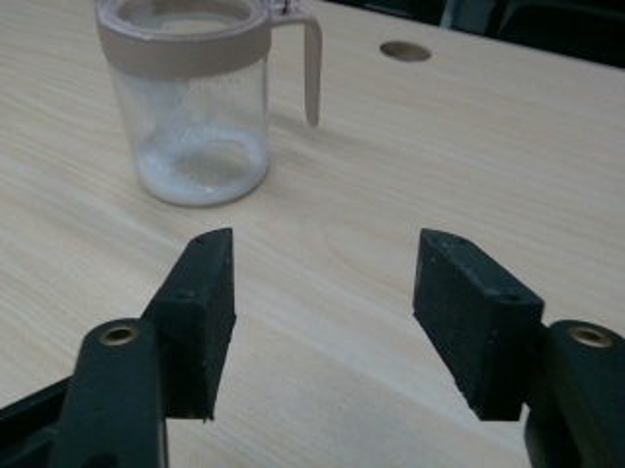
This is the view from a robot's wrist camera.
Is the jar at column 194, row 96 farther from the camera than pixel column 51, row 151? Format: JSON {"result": false}
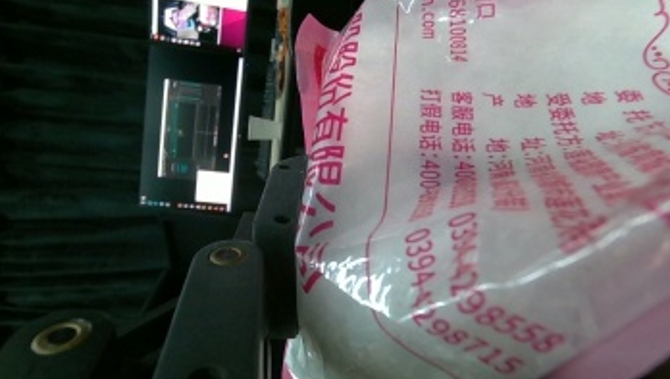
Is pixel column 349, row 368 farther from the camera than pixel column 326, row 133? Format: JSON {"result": false}
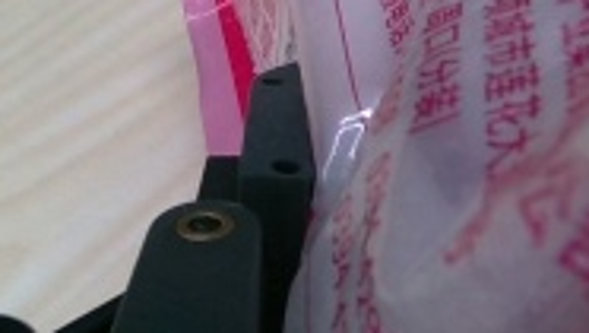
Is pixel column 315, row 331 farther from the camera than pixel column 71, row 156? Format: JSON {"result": false}
